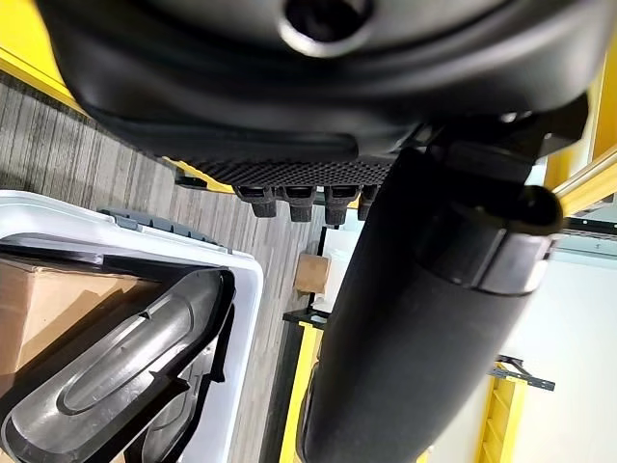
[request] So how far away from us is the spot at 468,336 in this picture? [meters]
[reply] 0.063 meters
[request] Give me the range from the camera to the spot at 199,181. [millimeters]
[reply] 878 millimeters
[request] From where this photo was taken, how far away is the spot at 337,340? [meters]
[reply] 0.080 meters
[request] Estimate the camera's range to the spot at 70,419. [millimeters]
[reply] 281 millimeters
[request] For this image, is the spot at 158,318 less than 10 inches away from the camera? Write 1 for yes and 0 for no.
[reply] 0
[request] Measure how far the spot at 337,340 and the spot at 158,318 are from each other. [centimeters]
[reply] 35.1 centimeters
